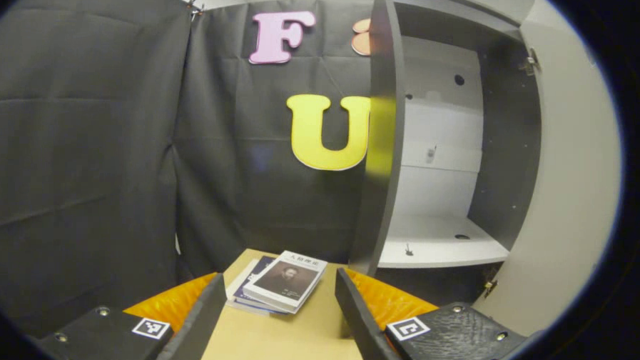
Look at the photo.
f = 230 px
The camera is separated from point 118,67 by 49.5 cm.
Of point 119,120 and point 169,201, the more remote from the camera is point 169,201.
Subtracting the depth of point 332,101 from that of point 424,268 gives -18.2 cm.
